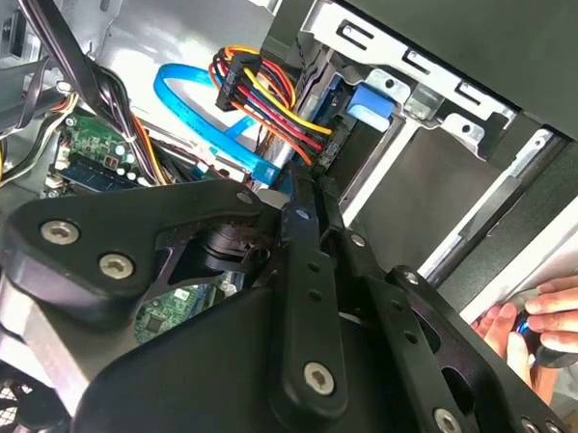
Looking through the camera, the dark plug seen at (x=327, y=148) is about 152 mm away.
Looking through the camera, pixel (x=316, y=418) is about 58 mm away.
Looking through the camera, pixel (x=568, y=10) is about 117 mm away.
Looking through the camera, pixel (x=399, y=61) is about 128 mm away.
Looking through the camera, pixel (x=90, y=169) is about 303 mm away.
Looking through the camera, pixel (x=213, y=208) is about 99 mm away.
